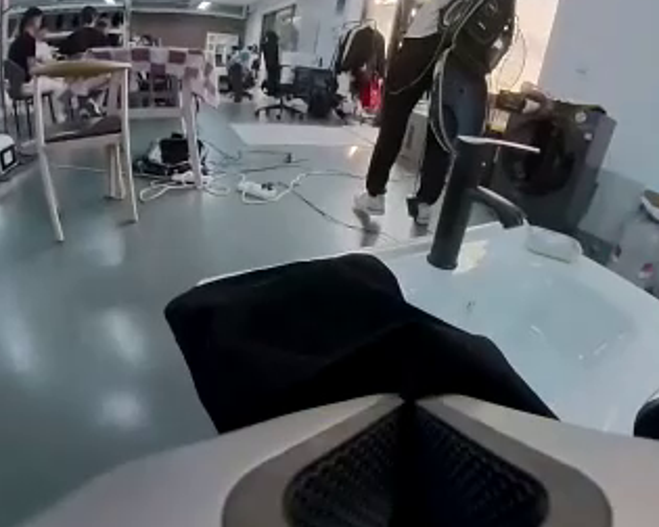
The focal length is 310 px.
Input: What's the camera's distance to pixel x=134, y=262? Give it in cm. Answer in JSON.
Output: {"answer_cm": 118}
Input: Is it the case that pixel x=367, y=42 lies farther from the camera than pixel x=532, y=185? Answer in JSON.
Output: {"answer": true}
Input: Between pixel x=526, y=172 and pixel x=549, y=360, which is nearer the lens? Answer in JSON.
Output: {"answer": "pixel x=549, y=360"}
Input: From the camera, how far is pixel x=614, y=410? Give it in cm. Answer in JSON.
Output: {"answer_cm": 22}
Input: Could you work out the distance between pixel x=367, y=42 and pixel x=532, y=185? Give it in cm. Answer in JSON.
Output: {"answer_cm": 335}
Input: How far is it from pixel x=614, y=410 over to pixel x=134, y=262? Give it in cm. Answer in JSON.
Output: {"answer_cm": 141}
